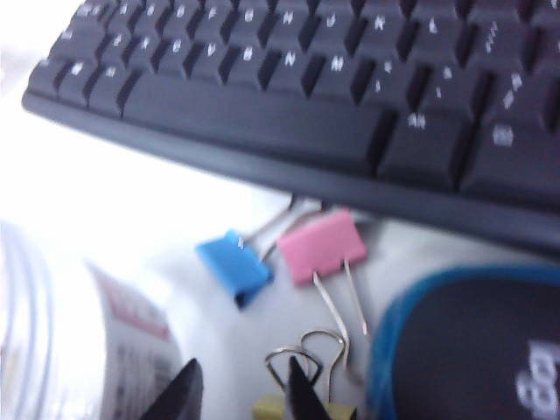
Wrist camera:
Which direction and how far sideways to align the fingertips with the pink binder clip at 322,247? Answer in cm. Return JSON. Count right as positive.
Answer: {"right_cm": 2.0}
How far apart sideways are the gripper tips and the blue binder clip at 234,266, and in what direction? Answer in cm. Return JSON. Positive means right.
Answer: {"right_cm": -0.9}
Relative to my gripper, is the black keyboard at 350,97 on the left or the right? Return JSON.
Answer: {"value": "right"}
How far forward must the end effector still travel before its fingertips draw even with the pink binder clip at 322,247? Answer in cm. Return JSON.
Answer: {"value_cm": 4.0}
